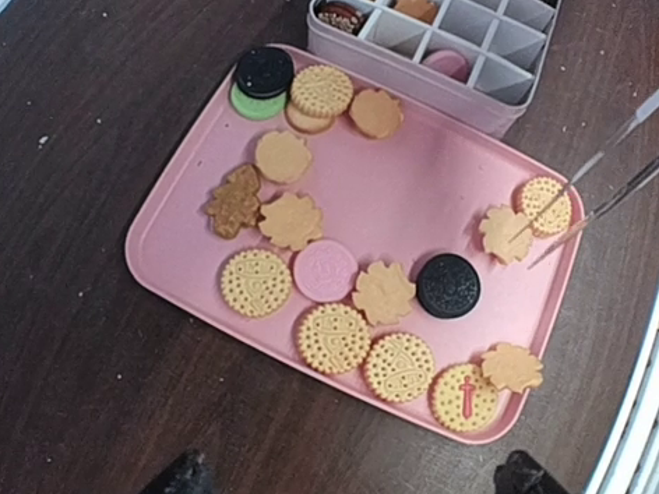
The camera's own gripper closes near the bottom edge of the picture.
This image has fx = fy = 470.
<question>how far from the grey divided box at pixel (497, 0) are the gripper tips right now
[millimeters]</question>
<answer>401mm.</answer>
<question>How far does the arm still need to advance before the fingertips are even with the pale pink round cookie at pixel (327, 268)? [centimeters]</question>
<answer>22.1cm.</answer>
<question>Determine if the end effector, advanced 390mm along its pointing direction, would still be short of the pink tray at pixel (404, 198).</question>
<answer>Nope.</answer>
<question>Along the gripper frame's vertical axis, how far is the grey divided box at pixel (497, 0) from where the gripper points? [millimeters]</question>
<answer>124mm up.</answer>
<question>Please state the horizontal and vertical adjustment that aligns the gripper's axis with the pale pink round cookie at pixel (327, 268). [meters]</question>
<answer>0.019m left / 0.067m down.</answer>
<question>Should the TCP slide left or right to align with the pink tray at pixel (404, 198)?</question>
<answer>Right.</answer>
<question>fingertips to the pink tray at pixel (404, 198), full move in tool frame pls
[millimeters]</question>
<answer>36mm right / 31mm down / 263mm forward.</answer>
